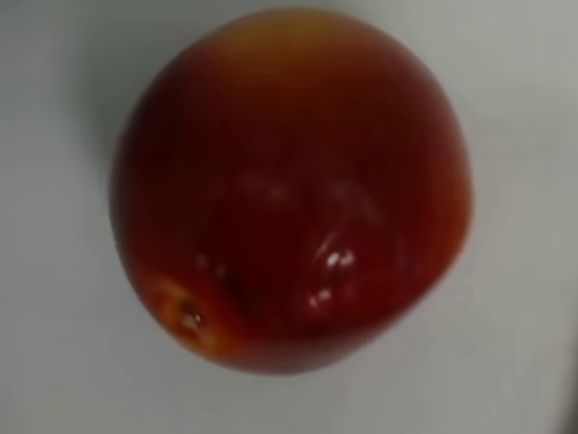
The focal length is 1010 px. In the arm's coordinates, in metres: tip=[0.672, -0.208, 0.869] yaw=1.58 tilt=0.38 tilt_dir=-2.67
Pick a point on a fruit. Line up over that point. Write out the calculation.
Fruit: pixel (290, 191)
Where the gripper would land: (337, 272)
Offset right in the picture ≈ -0.008 m
Offset up in the picture ≈ 0.014 m
Picture right, in the arm's axes = (cos(yaw), sin(yaw)) = (cos(1.58), sin(1.58)) = (-0.009, 1.000)
Picture up, in the arm's axes = (-sin(yaw), cos(yaw)) = (-1.000, -0.009)
Move = offset right × picture right + offset up × picture up = -0.008 × (-0.009, 1.000) + 0.014 × (-1.000, -0.009) = (-0.014, -0.008) m
New position = tip + move = (0.672, -0.208) + (-0.014, -0.008) = (0.658, -0.216) m
Length of the move = √((-0.014)² + (-0.008)²) = 0.016 m
Lined up before moving (within 0.02 m)? 0.016 < 0.02, so yes
